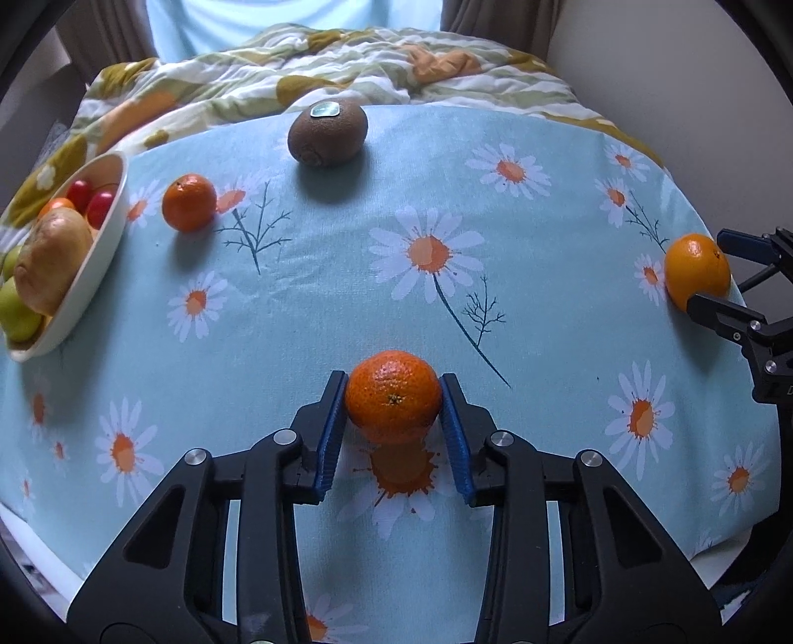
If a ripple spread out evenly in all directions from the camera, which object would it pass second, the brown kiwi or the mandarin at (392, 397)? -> the brown kiwi
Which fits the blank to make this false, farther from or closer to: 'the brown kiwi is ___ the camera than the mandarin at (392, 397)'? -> closer to
